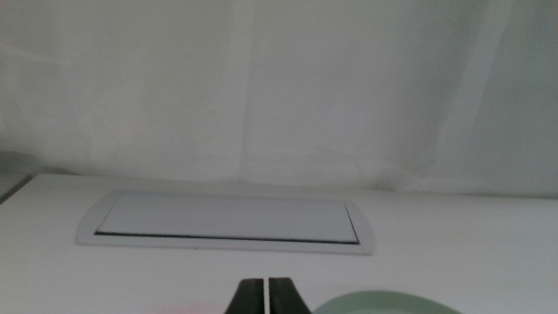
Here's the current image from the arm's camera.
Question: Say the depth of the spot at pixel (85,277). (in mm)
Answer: 363 mm.

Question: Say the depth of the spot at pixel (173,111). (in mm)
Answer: 523 mm.

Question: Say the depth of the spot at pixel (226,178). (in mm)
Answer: 571 mm.

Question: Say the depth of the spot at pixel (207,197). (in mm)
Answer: 519 mm.

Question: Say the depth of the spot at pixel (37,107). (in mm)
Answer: 522 mm.

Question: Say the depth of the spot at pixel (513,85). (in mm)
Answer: 529 mm.

